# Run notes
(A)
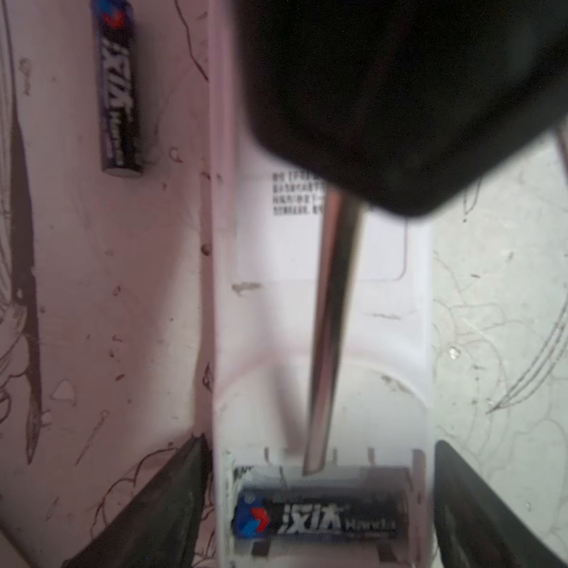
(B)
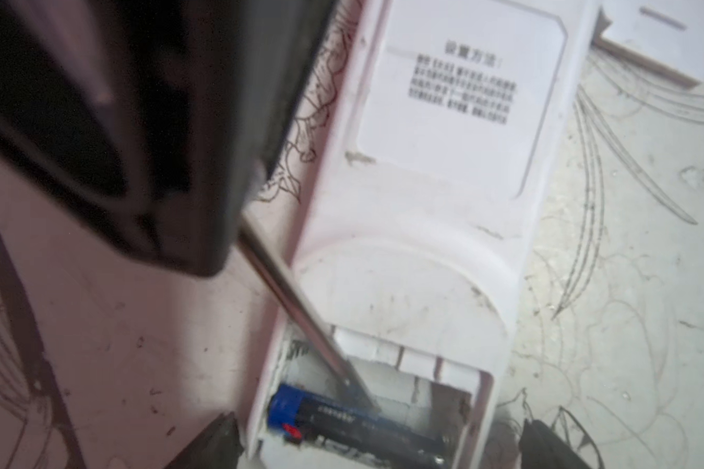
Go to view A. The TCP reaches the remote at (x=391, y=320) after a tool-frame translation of 1.9 cm to the right, 4.5 cm up and 0.3 cm forward.
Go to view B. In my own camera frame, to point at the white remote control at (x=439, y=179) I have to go up.
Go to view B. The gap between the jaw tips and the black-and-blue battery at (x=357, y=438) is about 1.1 cm.
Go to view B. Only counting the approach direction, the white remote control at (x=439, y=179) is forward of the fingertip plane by 2.1 cm.
